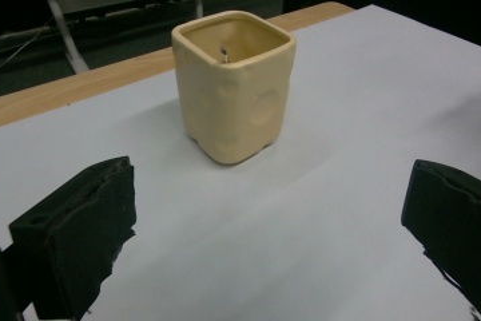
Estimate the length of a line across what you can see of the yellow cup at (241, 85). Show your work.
Actual size ≈ 9.8 cm
Opposite edges: (179, 93), (289, 80)
Size in the image = √((289 - 179)² + (93 - 80)²) = 111 px
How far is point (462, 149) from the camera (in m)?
0.315
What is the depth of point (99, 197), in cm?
7.0
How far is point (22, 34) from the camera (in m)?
1.681
